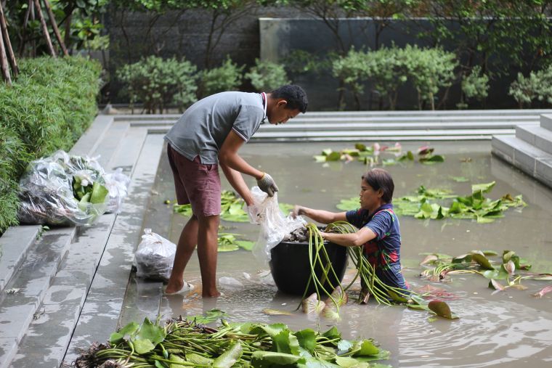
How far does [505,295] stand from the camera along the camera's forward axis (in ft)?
17.5

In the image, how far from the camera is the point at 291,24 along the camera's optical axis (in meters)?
15.1

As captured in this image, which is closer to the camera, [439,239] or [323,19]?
[439,239]

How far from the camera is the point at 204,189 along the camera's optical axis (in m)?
5.02

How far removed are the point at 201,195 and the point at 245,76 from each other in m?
9.59

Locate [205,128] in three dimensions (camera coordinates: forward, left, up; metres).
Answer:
(5.00, 0.46, 0.36)

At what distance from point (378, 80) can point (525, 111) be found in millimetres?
2727

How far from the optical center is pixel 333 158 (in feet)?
35.8

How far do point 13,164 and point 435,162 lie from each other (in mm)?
6494

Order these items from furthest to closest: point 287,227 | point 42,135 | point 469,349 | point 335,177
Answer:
point 335,177
point 42,135
point 287,227
point 469,349

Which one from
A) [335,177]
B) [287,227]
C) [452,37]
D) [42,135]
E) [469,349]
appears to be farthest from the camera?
[452,37]

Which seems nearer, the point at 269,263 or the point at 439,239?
the point at 269,263

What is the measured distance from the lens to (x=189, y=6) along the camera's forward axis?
569 inches

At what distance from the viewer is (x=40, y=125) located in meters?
6.27

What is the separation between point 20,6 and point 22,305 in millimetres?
8985

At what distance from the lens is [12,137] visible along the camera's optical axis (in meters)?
5.61

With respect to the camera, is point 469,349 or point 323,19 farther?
point 323,19

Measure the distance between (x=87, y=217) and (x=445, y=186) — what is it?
4.75 metres

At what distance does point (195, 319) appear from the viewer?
421cm

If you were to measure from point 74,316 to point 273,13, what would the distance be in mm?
12202

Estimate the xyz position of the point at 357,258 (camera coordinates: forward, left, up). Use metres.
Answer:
(5.07, -0.53, -0.48)

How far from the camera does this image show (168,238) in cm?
685

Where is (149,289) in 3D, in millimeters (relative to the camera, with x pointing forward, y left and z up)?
(5273, 857, -716)
